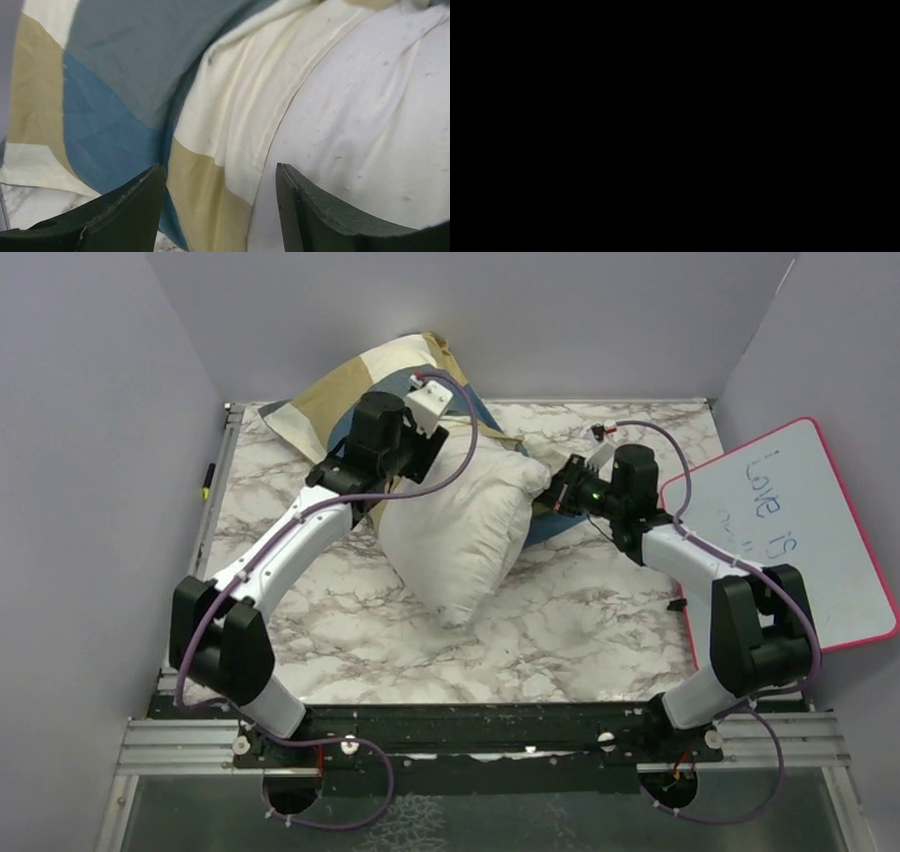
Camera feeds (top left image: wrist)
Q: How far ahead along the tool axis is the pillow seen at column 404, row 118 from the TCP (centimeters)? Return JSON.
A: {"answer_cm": 2.2}
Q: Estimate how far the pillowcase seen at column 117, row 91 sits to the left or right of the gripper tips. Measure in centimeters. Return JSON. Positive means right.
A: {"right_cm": -8.8}
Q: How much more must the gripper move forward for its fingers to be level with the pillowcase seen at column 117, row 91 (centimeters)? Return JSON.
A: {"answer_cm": 9.5}
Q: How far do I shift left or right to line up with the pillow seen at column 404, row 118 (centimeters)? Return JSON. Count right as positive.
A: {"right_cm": 9.7}
